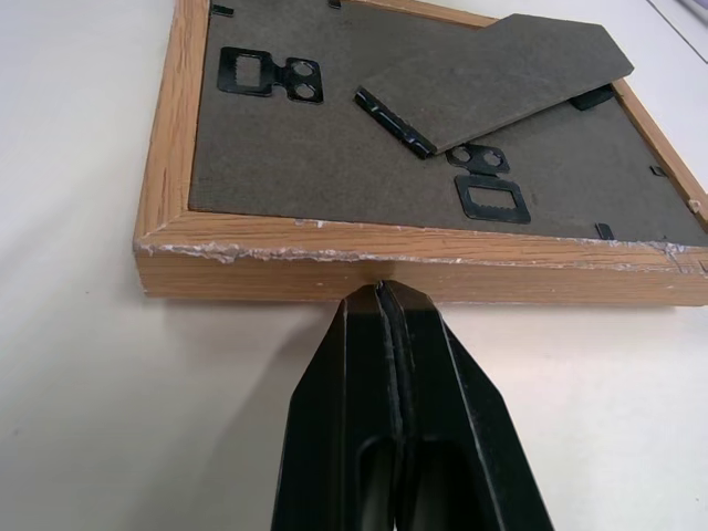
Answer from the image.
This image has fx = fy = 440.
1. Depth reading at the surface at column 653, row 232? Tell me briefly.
Roughly 13.1cm.
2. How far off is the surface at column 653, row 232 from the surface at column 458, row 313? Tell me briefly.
Around 6.7cm, point to point.
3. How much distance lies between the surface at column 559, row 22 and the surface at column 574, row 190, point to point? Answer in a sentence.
The distance is about 9.5cm.
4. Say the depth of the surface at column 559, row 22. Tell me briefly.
Estimated at 18.1cm.
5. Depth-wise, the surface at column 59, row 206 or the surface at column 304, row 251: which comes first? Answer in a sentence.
The surface at column 304, row 251 is nearer the lens.
